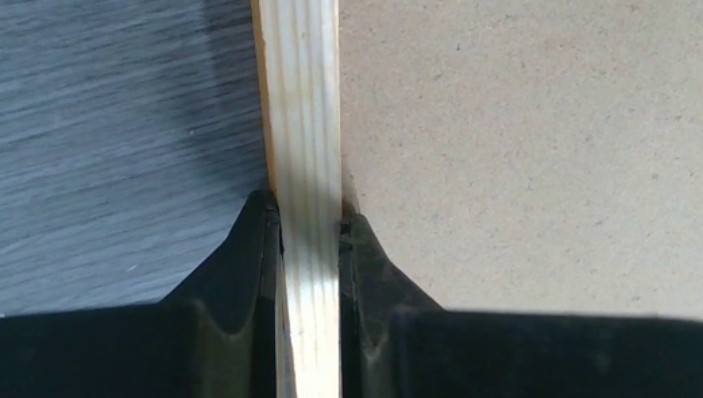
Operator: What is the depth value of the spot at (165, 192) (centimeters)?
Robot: 14.3 cm
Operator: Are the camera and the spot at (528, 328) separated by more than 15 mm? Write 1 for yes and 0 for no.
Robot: 1
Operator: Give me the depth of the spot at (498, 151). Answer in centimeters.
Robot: 16.0 cm
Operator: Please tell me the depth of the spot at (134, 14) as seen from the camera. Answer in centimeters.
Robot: 11.3 cm
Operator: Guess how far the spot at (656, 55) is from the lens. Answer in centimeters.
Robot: 15.3 cm
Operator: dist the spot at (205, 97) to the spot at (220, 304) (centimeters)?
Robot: 6.0 cm
